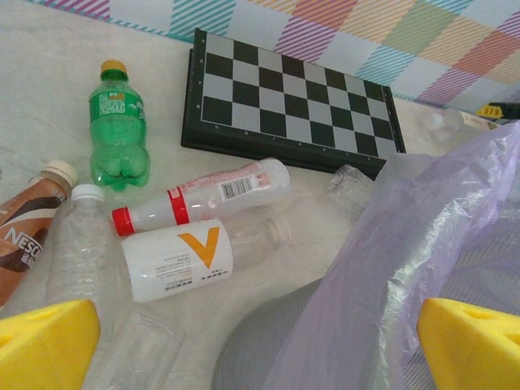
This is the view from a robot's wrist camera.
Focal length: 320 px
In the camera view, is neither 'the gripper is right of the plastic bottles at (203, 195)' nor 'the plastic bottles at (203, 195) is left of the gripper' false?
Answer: yes
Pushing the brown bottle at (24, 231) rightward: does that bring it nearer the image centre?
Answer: yes
